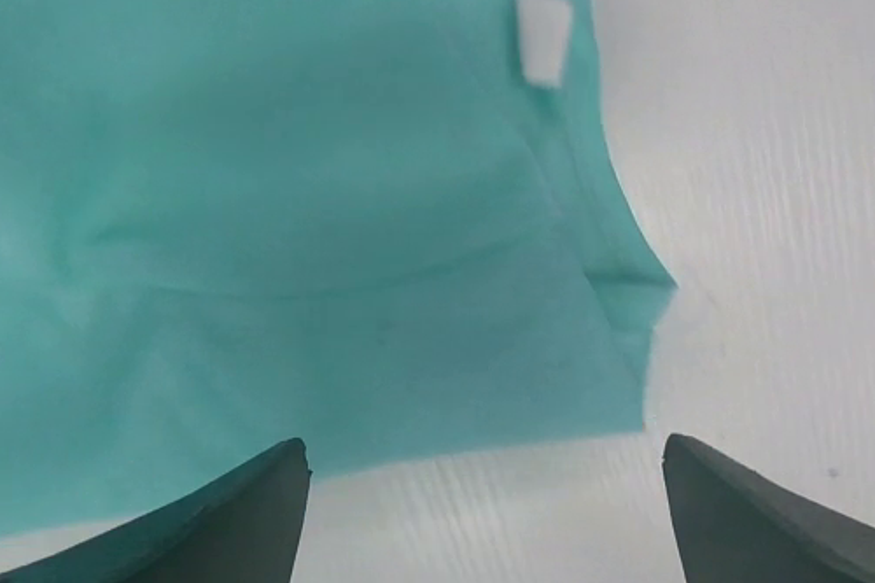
To move the teal-green t-shirt near (279, 205) toward the middle of the image, do I slide it right or left?
(A) left
(B) right
-> B
Sweeping sideways from the photo's centre, which direction gets you to the teal-green t-shirt near (279, 205) before you hit the edge, right or left?
(A) left
(B) right
-> A
